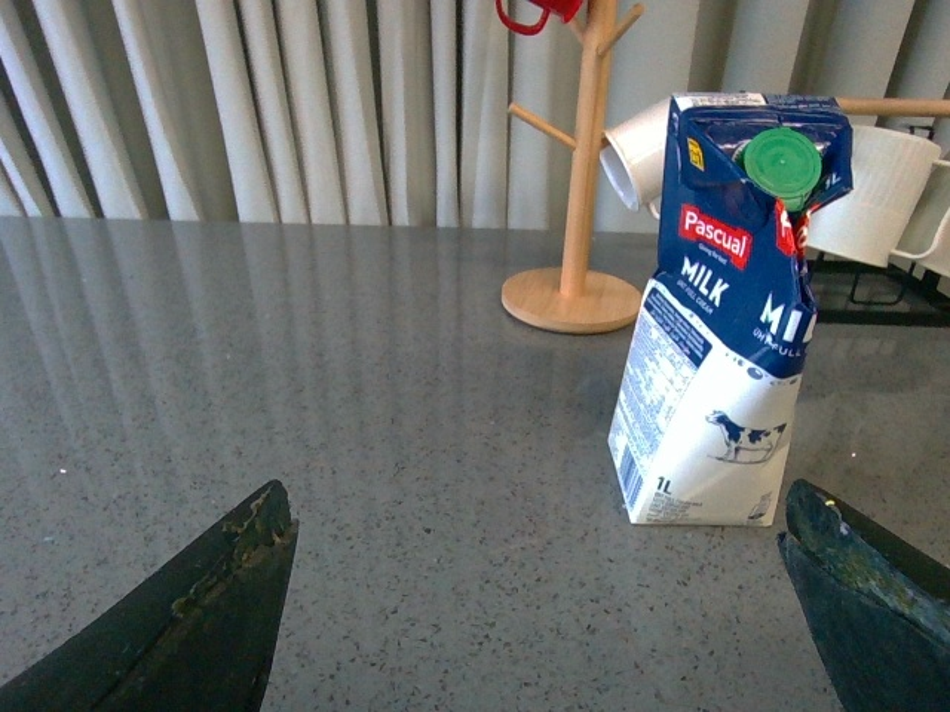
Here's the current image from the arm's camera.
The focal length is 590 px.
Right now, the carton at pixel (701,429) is eighteen centimetres from the gripper tips.
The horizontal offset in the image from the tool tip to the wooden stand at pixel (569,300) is seven centimetres to the right.
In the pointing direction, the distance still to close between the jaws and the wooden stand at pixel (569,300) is forty centimetres.
